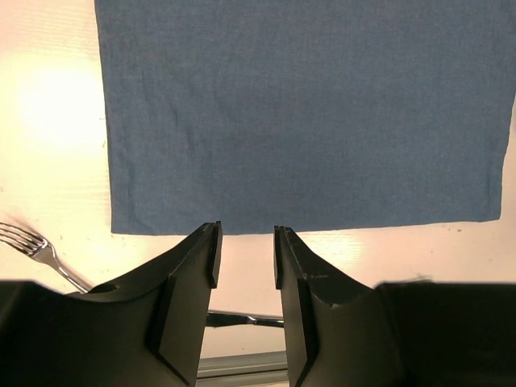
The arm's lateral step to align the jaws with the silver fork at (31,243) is 23.5 cm left.
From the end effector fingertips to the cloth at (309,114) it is 22.9 cm.
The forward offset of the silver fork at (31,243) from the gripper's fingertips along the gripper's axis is 8.7 cm.
